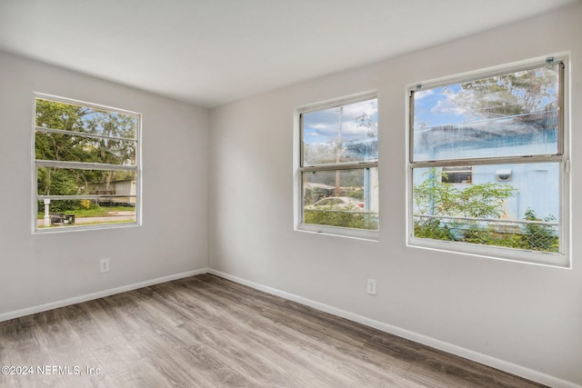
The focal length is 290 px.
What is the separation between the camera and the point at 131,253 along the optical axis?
3.52m

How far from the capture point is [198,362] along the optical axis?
2092 mm

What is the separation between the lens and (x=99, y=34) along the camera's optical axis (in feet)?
7.32

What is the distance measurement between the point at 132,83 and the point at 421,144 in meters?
3.14

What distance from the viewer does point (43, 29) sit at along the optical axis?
2.19 m

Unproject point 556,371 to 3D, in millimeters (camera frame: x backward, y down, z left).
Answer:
(-1869, 1139, -1703)

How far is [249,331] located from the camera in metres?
2.55

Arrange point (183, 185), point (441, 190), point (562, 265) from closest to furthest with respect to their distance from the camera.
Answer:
point (562, 265) < point (441, 190) < point (183, 185)

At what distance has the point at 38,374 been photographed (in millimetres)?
1924

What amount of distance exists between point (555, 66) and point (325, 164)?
1.94 meters

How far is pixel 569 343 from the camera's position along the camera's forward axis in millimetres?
1835

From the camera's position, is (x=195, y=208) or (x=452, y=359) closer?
(x=452, y=359)

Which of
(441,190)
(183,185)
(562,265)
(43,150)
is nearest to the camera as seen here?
(562,265)

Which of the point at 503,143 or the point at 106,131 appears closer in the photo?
the point at 503,143

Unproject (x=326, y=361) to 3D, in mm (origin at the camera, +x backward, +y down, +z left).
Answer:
(-2121, 1220, -255)

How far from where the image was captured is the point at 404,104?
251cm

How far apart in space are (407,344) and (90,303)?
3.15 m

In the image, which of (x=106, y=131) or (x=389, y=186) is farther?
(x=106, y=131)

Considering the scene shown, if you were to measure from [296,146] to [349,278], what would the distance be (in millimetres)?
1544

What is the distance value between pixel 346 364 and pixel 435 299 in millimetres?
875

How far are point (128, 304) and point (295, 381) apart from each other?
6.87 ft

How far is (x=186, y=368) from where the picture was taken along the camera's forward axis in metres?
2.02

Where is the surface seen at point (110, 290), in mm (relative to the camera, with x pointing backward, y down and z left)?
(-3330, 1103, 2066)
